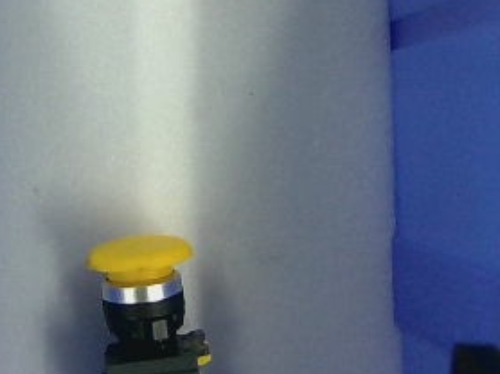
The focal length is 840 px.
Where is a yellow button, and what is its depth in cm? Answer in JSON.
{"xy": [144, 259], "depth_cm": 29.2}
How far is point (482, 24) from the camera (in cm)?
25.7
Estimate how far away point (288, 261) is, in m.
0.33
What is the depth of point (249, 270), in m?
0.32
